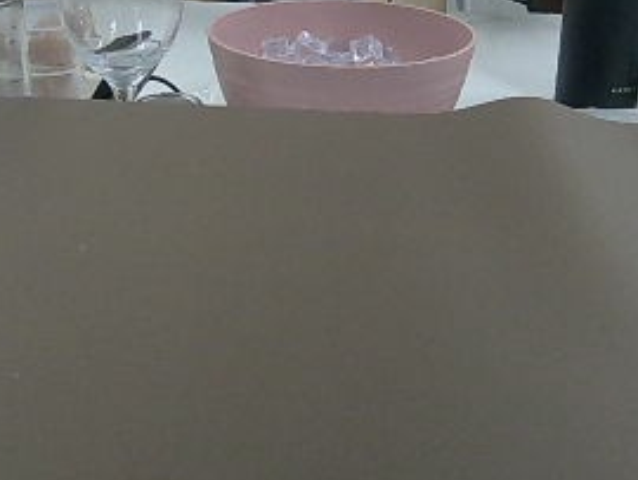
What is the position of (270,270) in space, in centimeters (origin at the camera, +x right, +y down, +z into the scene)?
(-1.9, 1.2, 42.8)

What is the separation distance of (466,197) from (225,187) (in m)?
0.110

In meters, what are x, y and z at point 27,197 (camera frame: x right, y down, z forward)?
(-0.129, -0.019, 0.489)

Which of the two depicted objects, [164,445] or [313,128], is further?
[313,128]

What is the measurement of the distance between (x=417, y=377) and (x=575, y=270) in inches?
4.12

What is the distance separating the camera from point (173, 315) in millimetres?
397

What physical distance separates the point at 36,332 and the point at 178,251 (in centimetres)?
7.4

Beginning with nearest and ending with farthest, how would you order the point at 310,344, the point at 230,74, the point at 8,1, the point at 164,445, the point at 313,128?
the point at 164,445
the point at 310,344
the point at 313,128
the point at 8,1
the point at 230,74

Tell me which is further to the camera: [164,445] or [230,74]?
[230,74]

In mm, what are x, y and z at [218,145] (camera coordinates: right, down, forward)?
(-50, -48, 551)

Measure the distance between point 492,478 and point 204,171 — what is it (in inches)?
9.68

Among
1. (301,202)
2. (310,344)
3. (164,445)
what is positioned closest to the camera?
(164,445)

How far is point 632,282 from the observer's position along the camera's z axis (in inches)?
16.77

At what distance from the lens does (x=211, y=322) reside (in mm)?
393

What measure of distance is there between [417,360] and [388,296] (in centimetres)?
4.5

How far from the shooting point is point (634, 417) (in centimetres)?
34.6

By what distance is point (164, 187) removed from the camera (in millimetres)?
500

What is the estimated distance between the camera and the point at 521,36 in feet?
3.823

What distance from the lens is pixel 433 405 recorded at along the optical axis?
1.149ft

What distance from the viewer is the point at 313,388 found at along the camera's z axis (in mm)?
357

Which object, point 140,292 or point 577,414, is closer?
point 577,414

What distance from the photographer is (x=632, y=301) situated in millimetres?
412

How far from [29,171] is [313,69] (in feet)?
0.792
